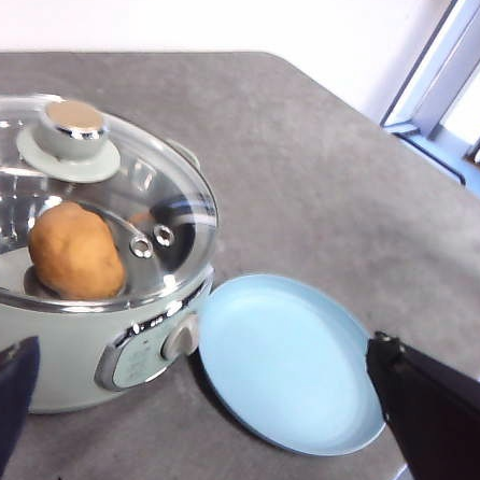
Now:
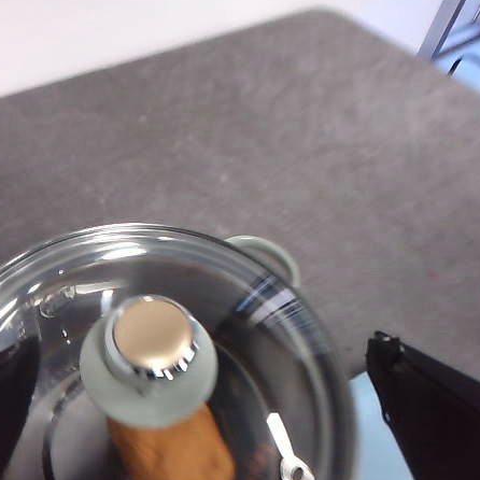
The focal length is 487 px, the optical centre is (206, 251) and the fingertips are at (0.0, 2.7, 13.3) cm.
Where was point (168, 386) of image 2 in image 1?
[78, 161]
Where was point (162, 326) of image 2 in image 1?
[82, 118]
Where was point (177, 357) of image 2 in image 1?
[89, 132]
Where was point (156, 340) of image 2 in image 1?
[77, 122]
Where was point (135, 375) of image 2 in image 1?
[57, 133]
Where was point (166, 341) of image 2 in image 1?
[83, 122]
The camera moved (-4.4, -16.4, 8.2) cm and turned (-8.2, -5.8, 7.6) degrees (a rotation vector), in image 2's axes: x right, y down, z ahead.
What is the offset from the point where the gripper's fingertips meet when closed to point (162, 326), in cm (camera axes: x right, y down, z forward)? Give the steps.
Match in image 1: (82, 118)
Lens distortion: small
Corrected for the turn = (82, 118) rotated by (8.2, 5.8, -7.6) degrees = (107, 59)
Shift in y = 59 - 326 = -267 px
Pixels from centre = 59 - 251 = -192 px
Depth = (focal length * move down - pixels from centre * move ahead) / shift = (487 * (-16.4) - (-192) * 8.2) / (-267) = (-7986.8 - (-1574.4)) / (-267) = -6412.4 / (-267) = 24.0 cm
Right of the camera = (x - centre x) * depth / focal length = (162 - 206) * 24.0 / 487 = -2.2 cm
Down from the camera = (y - centre y) * depth / focal length = (326 - 251) * 24.0 / 487 = 3.7 cm
From the fingertips = (right, down, depth) - fingertips = (-2.2, 3.7, 24.0) - (0.0, 2.7, 13.3) = (-2.2, 1.0, 10.7) cm
If I closed now, would that point be between the fingertips? no
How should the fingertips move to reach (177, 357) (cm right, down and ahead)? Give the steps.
Match in image 1: (89, 132)
Lens distortion: small
Corrected for the turn = (89, 132) rotated by (8.2, 5.8, -7.6) degrees = (116, 72)
Shift in y = 72 - 357 = -285 px
Pixels from centre = 72 - 251 = -179 px
Depth = (focal length * move down - pixels from centre * move ahead) / shift = (487 * (-16.4) - (-179) * 8.2) / (-285) = (-7986.8 - (-1467.8)) / (-285) = -6519 / (-285) = 22.9 cm
Right of the camera = (x - centre x) * depth / focal length = (177 - 206) * 22.9 / 487 = -1.4 cm
Down from the camera = (y - centre y) * depth / focal length = (357 - 251) * 22.9 / 487 = 5.0 cm
From the fingertips = (right, down, depth) - fingertips = (-1.4, 5.0, 22.9) - (0.0, 2.7, 13.3) = (-1.4, 2.3, 9.6) cm
If I closed now, would that point be between the fingertips? no
